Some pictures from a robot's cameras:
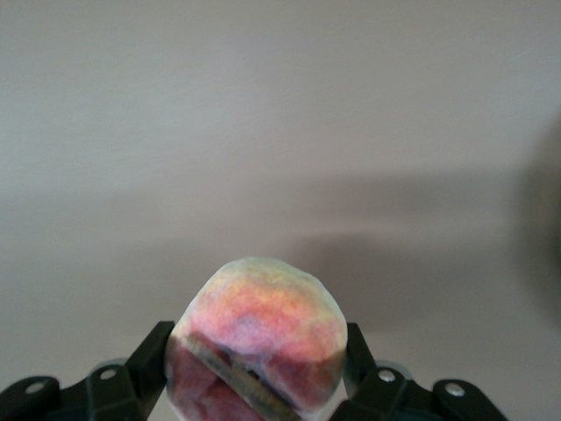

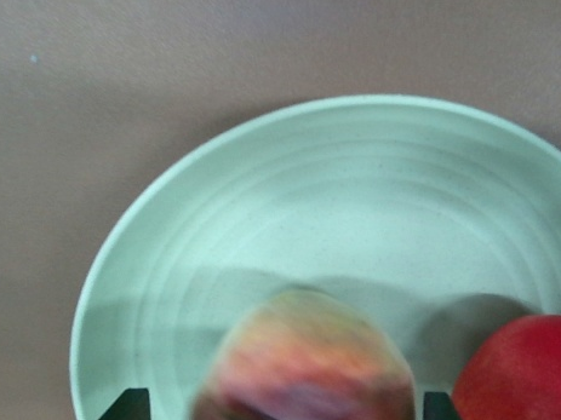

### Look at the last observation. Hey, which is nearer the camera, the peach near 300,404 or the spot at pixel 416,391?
The peach near 300,404 is nearer the lens.

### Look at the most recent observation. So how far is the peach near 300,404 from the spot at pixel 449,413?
approx 4.4 cm

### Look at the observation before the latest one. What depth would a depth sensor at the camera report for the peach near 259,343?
Roughly 11.7 cm from the viewpoint.

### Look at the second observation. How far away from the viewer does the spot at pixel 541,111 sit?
About 17.6 cm from the camera.

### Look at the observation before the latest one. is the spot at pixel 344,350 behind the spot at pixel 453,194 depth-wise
No

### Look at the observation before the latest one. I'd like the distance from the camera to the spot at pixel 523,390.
26.9 cm from the camera.

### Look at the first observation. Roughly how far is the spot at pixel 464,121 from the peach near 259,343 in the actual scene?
21.2 cm

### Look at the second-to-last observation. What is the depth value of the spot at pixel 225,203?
26.2 cm, roughly.

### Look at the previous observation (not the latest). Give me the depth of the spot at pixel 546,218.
The depth is 24.3 cm.

